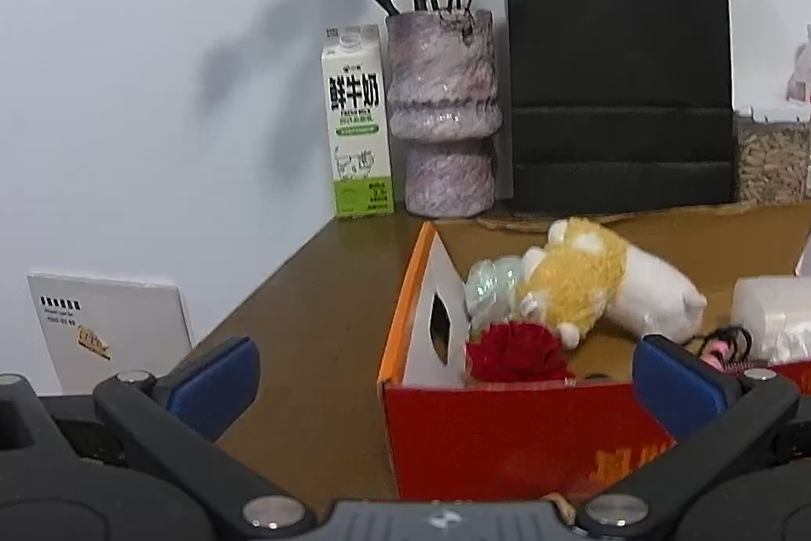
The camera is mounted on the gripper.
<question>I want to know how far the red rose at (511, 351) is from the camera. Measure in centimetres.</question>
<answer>30.3cm</answer>
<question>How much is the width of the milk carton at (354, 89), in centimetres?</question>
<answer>7.1cm</answer>
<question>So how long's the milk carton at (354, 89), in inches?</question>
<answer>9.3in</answer>
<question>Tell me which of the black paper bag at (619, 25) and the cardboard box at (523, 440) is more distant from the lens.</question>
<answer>the black paper bag</answer>
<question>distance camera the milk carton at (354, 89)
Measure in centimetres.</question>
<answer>69.6cm</answer>
